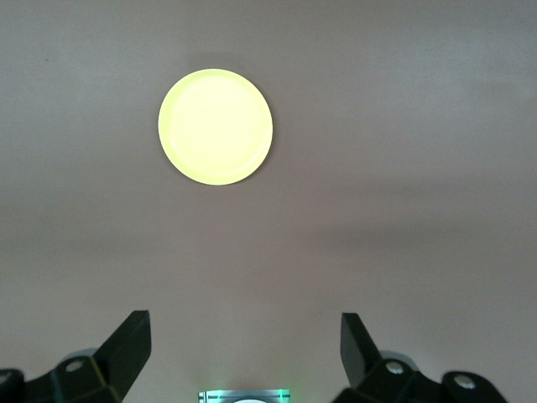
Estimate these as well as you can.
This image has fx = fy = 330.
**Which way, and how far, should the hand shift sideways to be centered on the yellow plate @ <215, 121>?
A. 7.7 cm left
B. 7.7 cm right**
A.

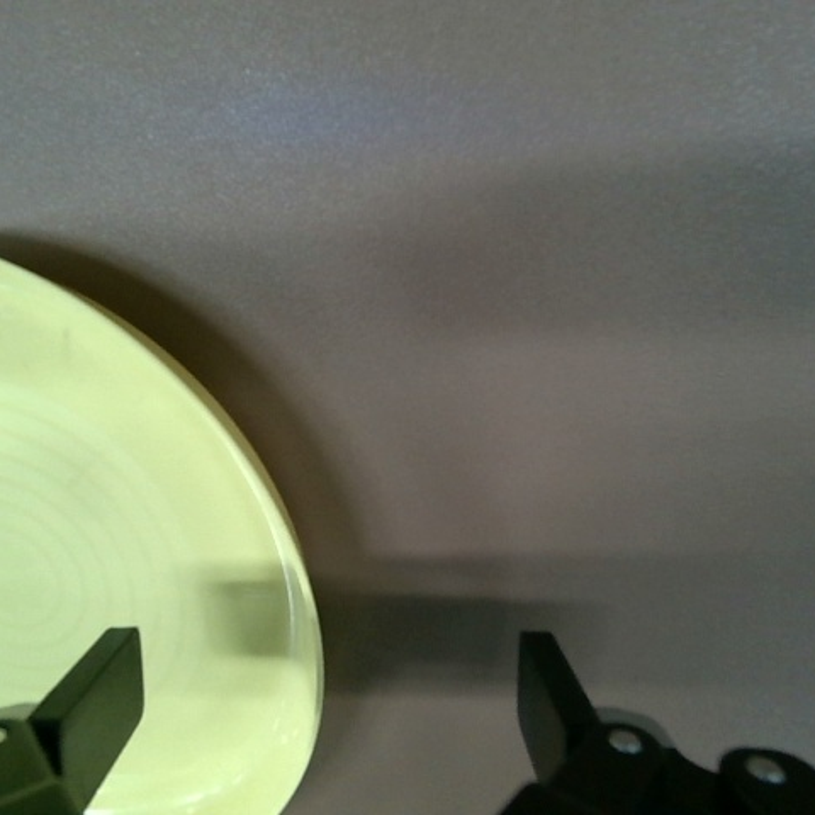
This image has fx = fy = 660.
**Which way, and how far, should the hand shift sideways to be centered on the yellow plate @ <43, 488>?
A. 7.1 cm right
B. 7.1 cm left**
B.

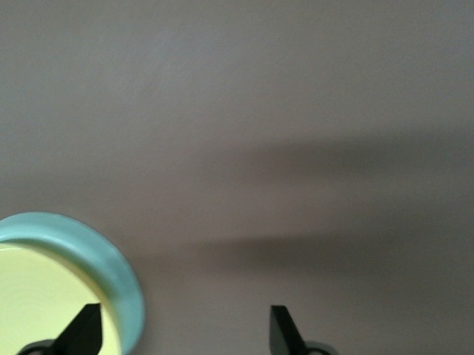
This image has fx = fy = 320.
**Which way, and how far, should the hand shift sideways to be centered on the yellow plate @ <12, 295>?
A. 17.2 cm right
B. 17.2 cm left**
B.

